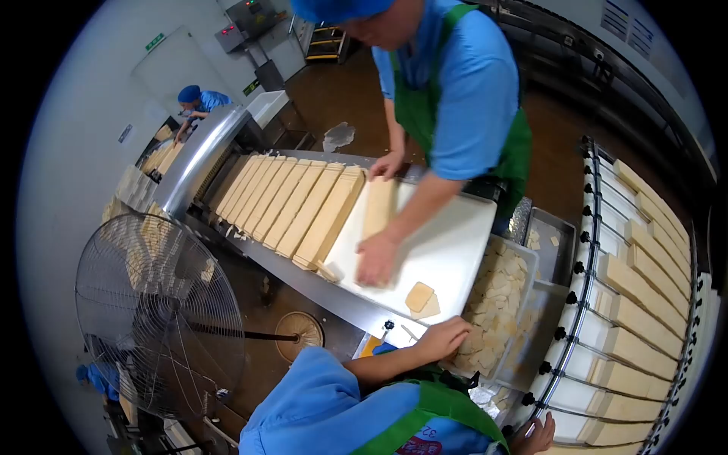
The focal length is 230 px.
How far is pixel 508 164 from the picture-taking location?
55.7 centimetres

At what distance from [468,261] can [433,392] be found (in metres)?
0.415

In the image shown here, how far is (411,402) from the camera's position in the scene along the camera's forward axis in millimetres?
228

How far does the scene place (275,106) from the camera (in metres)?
1.681

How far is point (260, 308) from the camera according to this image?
1698mm

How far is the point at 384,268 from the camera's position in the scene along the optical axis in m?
0.589

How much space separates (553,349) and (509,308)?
0.497 metres

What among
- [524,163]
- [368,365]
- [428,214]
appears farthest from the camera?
[524,163]

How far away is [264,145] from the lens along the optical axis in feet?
4.330

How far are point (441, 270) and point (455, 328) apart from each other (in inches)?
8.39

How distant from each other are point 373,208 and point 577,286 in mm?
659

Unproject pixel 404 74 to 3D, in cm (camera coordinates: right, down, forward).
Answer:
(7.7, -37.9, 44.2)

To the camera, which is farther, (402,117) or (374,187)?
(374,187)

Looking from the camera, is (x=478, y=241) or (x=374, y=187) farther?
(x=374, y=187)

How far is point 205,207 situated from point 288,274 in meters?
0.864

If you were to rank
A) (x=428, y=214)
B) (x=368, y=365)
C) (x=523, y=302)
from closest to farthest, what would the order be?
(x=368, y=365), (x=428, y=214), (x=523, y=302)

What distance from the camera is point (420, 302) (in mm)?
580

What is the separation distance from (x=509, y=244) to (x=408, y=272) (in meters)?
0.671

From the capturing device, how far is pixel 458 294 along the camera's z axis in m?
0.571

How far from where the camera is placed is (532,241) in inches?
53.39

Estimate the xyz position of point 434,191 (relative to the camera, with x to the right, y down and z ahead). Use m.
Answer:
(0.127, -0.093, 0.456)

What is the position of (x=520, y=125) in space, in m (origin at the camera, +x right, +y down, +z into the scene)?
(0.426, -0.319, 0.511)

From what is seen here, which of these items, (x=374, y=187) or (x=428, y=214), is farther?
(x=374, y=187)
